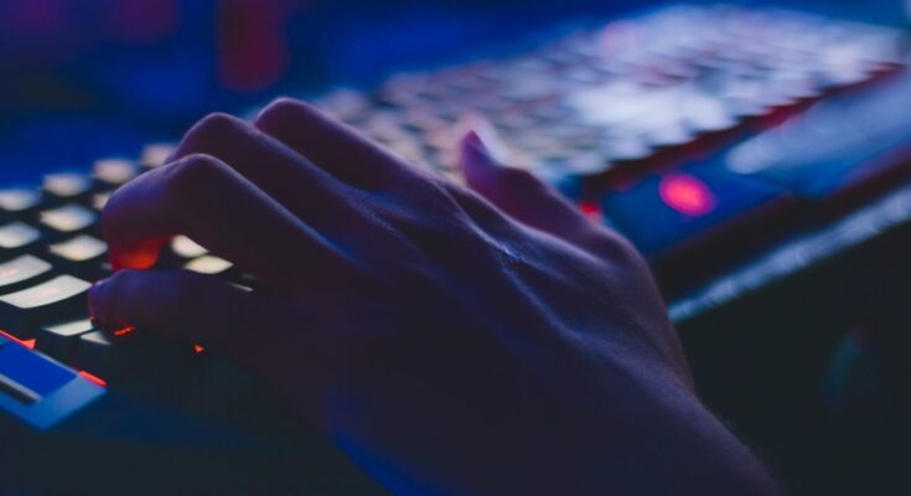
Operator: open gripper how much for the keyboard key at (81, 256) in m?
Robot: 0.014 meters
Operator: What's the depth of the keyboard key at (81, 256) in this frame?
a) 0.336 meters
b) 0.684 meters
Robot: a) 0.336 meters
